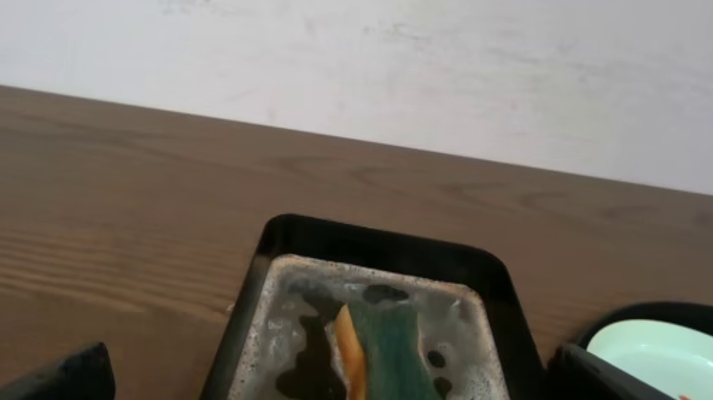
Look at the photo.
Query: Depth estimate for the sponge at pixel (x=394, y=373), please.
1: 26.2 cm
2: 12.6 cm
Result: 1
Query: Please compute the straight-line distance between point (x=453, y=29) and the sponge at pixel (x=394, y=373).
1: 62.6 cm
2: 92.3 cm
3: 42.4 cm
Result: 3
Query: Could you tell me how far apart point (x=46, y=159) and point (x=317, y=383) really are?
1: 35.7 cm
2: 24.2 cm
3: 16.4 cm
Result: 1
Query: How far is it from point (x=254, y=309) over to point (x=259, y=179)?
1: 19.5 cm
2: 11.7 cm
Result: 1
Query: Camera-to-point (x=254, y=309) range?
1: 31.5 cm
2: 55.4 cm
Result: 1
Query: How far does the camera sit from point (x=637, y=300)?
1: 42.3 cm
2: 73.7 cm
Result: 1
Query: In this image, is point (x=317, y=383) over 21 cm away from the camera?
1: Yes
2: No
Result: 1
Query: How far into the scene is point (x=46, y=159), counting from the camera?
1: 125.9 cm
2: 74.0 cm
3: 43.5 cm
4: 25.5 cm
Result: 3
